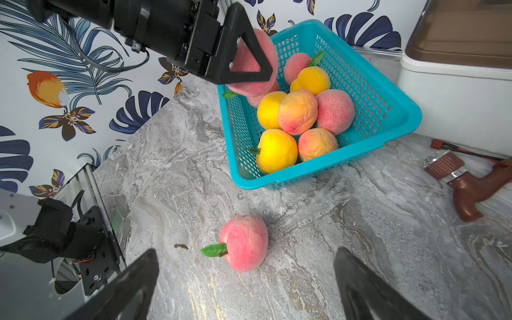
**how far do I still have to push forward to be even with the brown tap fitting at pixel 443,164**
Something like 0.158 m.

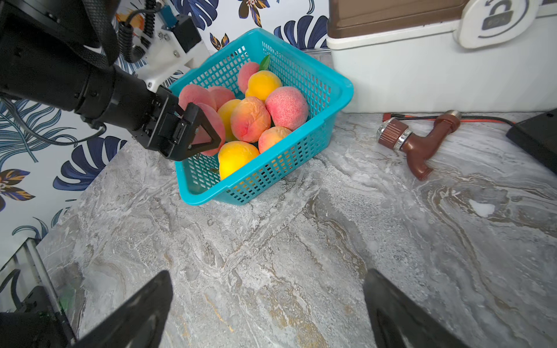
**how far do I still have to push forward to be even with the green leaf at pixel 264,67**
Something like 0.400 m.

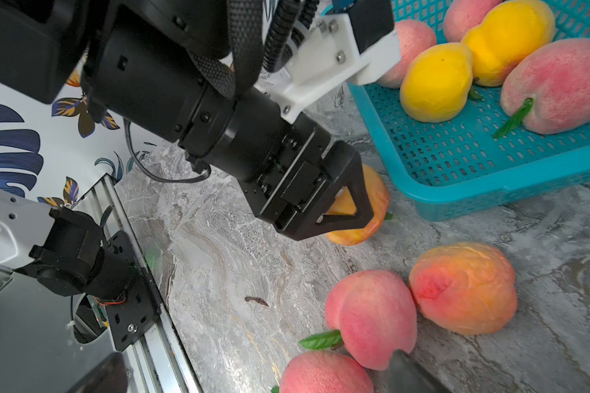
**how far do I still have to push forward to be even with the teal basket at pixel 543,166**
Something like 0.114 m.

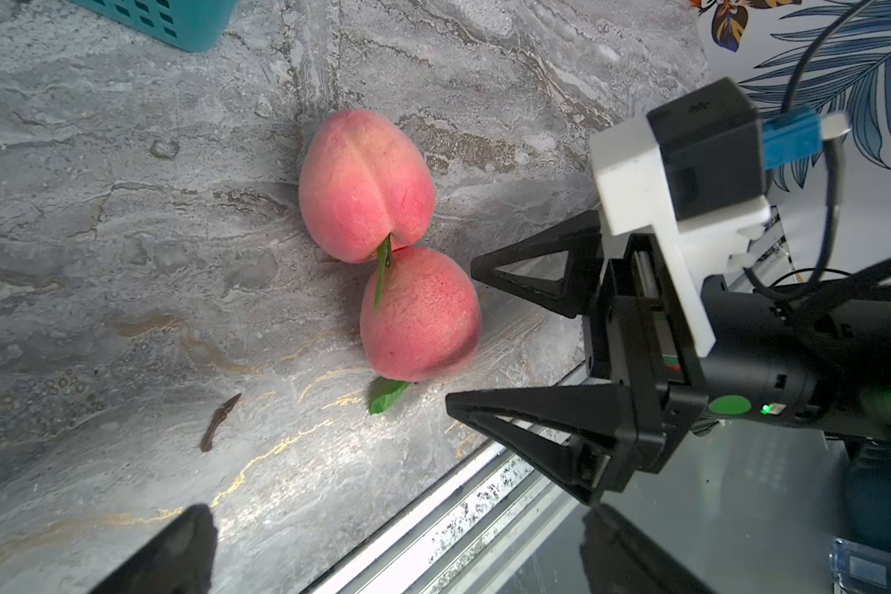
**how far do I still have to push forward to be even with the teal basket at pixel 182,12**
Something like 0.165 m.

